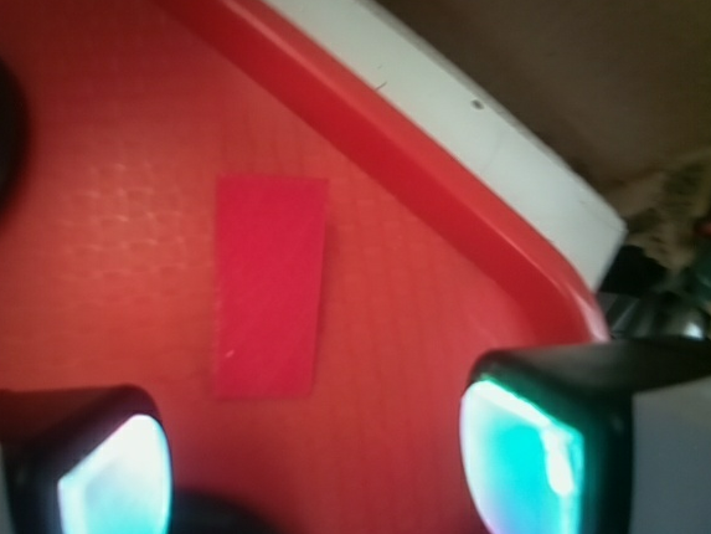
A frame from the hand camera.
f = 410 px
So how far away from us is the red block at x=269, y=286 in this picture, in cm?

Roughly 12.1 centimeters from the viewpoint.

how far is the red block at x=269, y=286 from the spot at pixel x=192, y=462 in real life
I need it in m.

It's about 0.056 meters.

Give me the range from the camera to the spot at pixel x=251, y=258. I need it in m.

The spot at pixel x=251, y=258 sits about 0.120 meters away.

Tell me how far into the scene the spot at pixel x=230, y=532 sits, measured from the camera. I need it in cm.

Estimated at 11.2 centimeters.

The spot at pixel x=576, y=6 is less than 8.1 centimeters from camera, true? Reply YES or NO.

NO

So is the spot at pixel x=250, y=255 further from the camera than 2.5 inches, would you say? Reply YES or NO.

YES

